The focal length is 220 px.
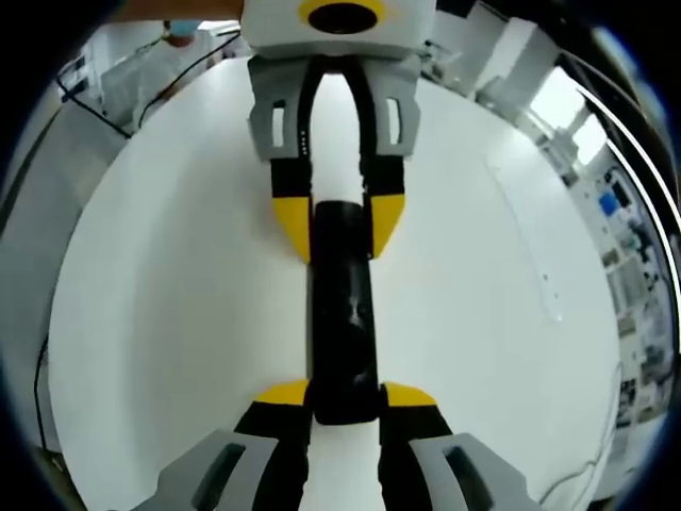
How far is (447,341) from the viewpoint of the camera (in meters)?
0.169

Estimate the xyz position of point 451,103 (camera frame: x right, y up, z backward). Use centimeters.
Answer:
(28.5, 43.5, -41.5)

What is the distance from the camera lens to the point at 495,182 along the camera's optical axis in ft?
0.938

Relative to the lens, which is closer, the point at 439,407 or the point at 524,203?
the point at 439,407

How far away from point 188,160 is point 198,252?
13.3 cm

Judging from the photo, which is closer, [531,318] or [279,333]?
[279,333]

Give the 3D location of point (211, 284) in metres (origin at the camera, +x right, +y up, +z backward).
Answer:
(-0.099, -0.011, -0.150)

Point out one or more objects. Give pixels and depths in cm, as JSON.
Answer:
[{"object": "round white table", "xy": [500, 318], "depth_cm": 18.8}]

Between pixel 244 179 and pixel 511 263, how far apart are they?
31.6 centimetres

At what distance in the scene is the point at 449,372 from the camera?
15.9 cm

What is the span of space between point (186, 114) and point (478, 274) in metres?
0.465

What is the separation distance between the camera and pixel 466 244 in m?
0.214

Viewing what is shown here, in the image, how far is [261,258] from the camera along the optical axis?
0.545 feet

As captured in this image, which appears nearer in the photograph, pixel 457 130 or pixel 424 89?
pixel 457 130

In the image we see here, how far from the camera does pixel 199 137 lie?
20.9cm

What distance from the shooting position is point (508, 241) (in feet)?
0.773

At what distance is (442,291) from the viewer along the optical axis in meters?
0.186

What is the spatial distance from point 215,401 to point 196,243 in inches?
4.95
